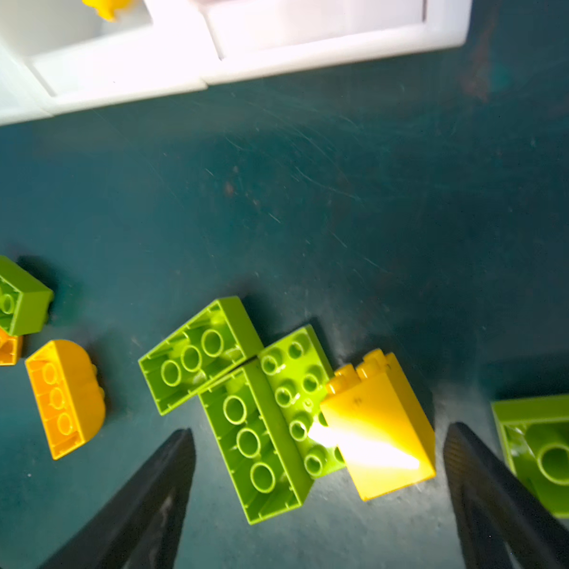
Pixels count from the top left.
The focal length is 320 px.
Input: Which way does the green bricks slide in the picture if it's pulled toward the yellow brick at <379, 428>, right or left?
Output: Right
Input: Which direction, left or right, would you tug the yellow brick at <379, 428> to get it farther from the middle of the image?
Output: Right
